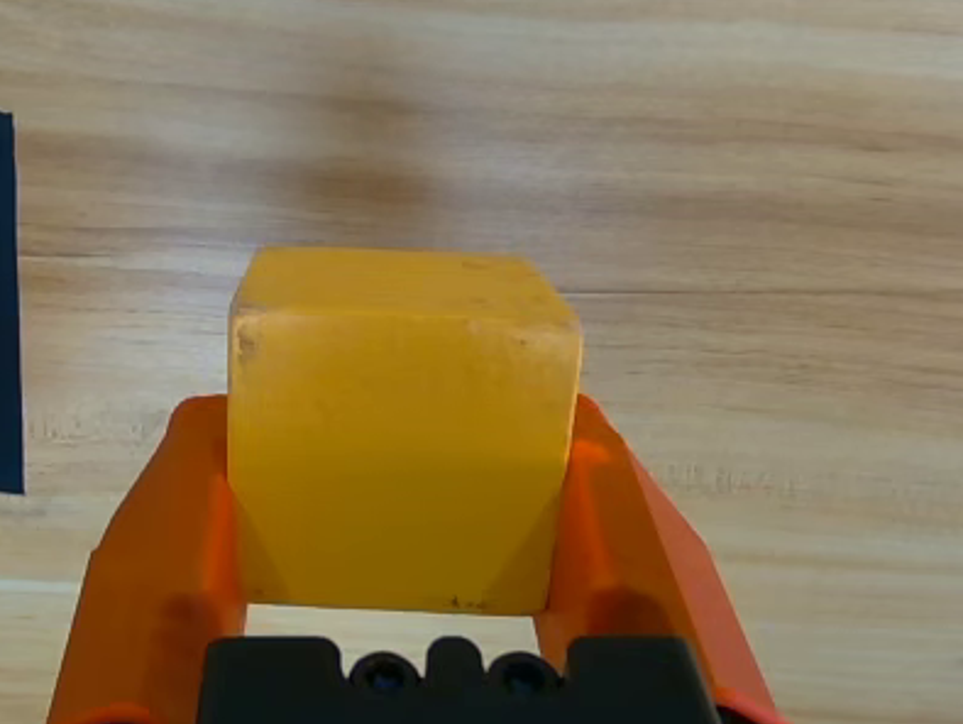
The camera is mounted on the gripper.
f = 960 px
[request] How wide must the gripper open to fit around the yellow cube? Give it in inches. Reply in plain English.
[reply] Maybe 1.7 inches.
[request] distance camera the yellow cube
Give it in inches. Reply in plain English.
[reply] Close to 4.6 inches.
